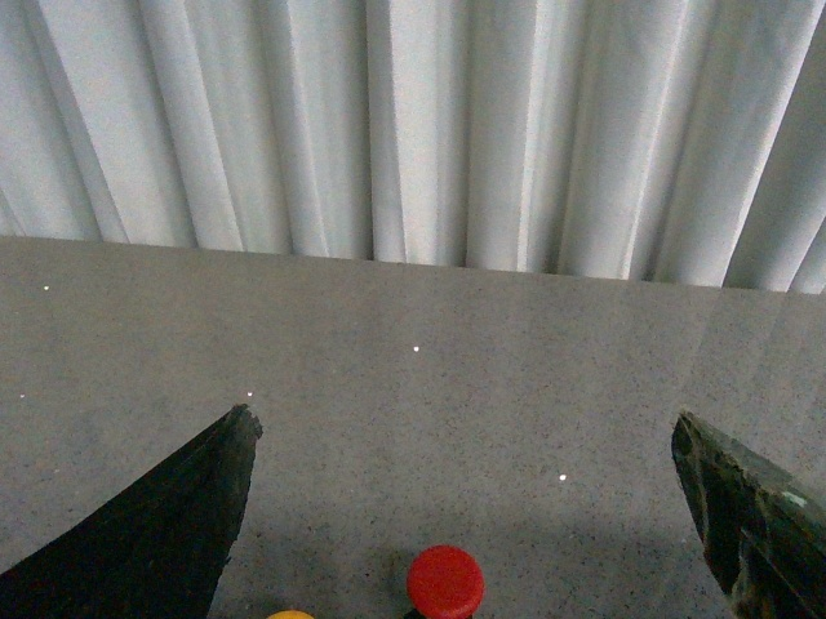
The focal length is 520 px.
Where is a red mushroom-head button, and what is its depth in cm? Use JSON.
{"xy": [445, 582], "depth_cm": 24.4}
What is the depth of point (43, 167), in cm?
73.8
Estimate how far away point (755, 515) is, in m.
0.077
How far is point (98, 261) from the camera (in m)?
0.757
